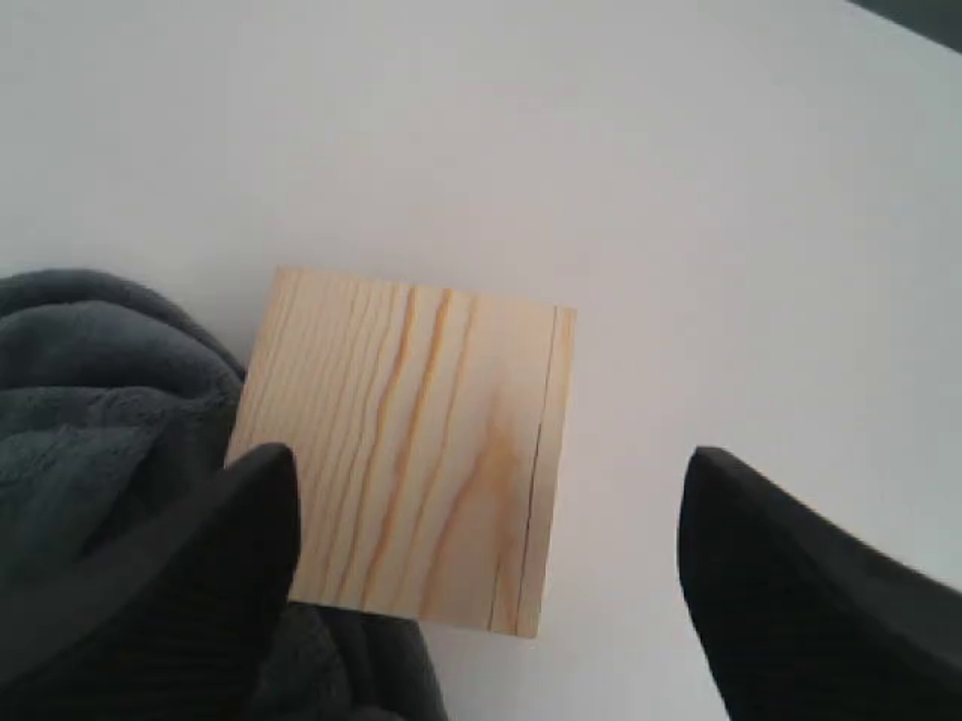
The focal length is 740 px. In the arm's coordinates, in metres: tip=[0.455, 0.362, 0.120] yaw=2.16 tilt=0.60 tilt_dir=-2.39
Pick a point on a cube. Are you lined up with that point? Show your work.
Cube: pixel (408, 448)
Where the gripper would land if it went straight down: (501, 532)
Error right in the image ≈ -0.021 m
Error up in the image ≈ 0.017 m
Image right, in the arm's axes = (cos(yaw), sin(yaw)) = (cos(2.16), sin(2.16)) = (-0.556, 0.831)
Image up, in the arm's axes = (-sin(yaw), cos(yaw)) = (-0.831, -0.556)
Move = error right × image right + error up × image up = -0.021 × (-0.556, 0.831) + 0.017 × (-0.831, -0.556) = (-0.002, -0.027) m
New position = tip + move = (0.455, 0.362) + (-0.002, -0.027) = (0.453, 0.335) m
Length of the move = √((-0.002)² + (-0.027)²) = 0.027 m
Lined up (within 0.02 m)? 0.027 ≥ 0.02, so no
